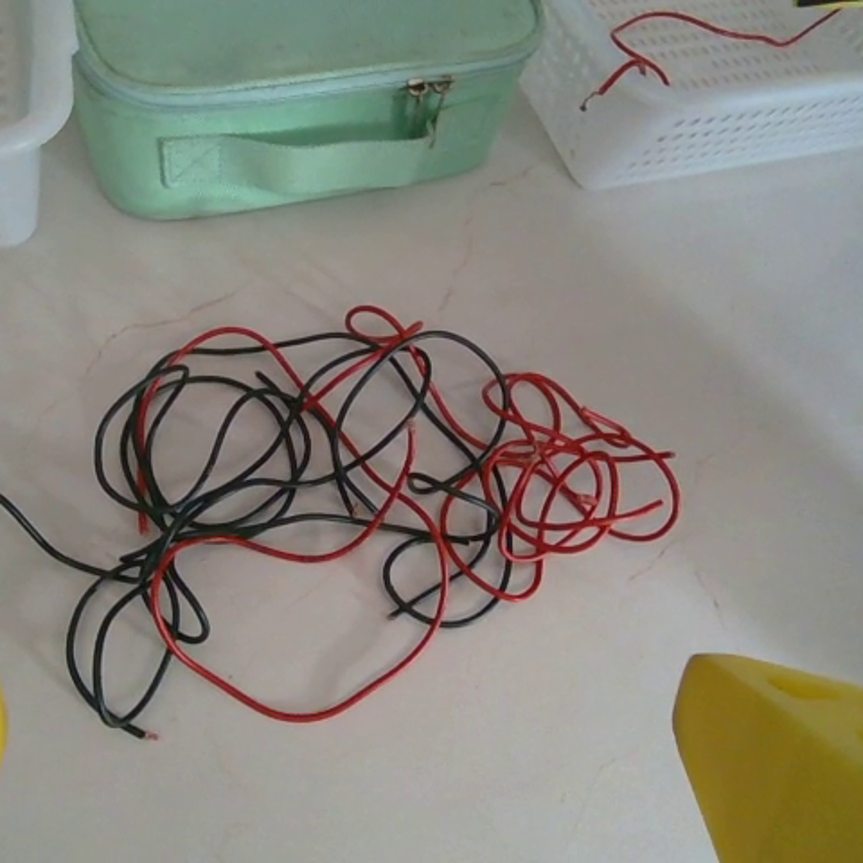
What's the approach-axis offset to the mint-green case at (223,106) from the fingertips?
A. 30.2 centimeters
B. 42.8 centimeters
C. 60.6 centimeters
A
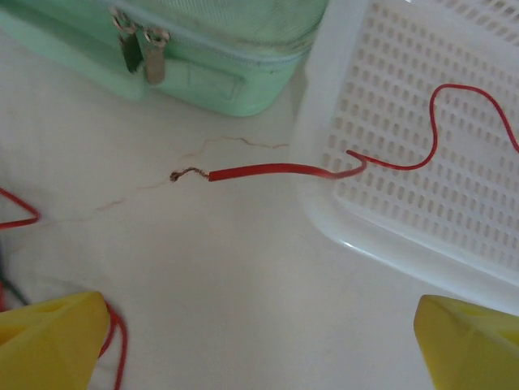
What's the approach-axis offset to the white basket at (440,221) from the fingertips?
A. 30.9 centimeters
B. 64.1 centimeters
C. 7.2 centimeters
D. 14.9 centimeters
D
